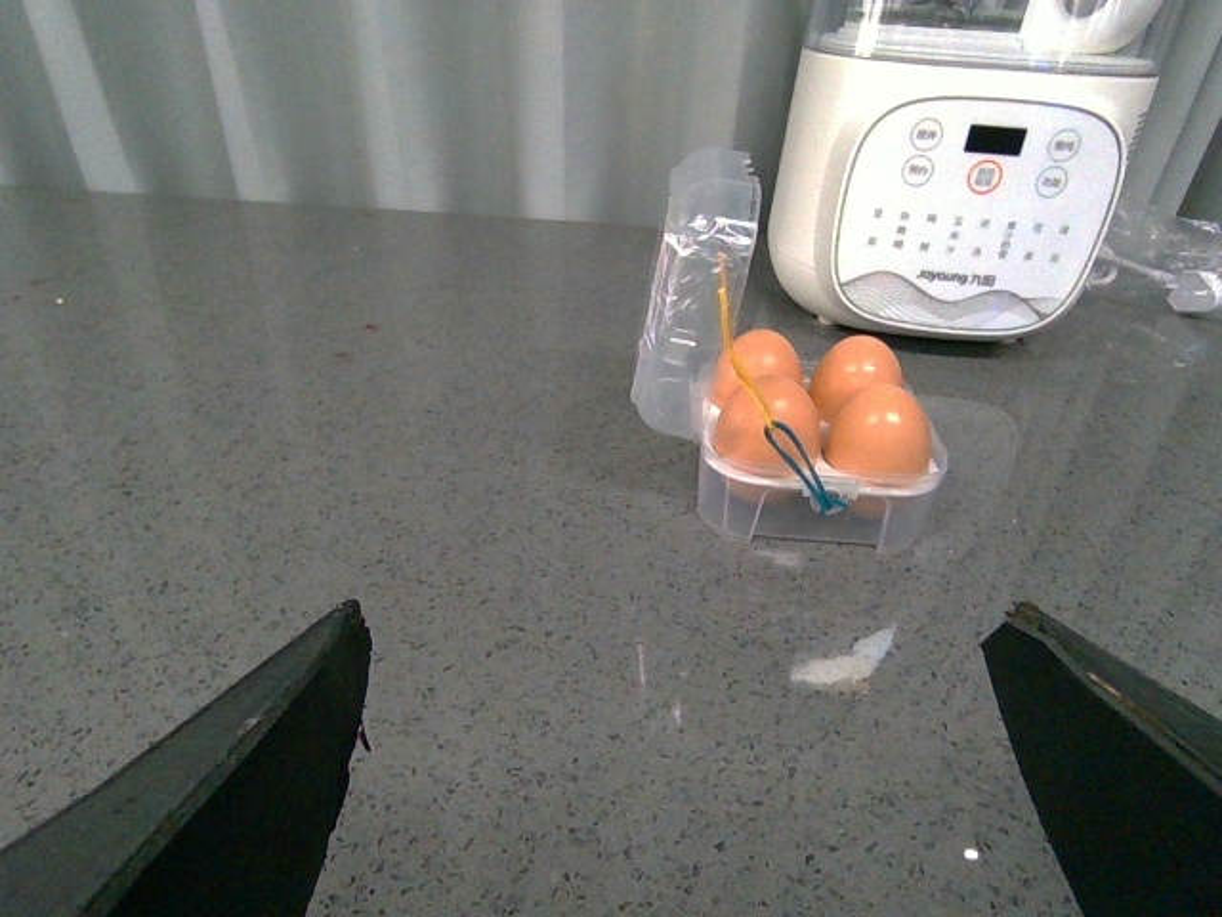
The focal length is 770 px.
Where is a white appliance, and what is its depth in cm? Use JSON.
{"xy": [961, 134], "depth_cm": 41.4}
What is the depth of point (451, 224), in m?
0.712
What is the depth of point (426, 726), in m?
0.230
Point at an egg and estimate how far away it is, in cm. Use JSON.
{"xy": [766, 352], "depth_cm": 33.0}
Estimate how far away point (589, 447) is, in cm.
37.3
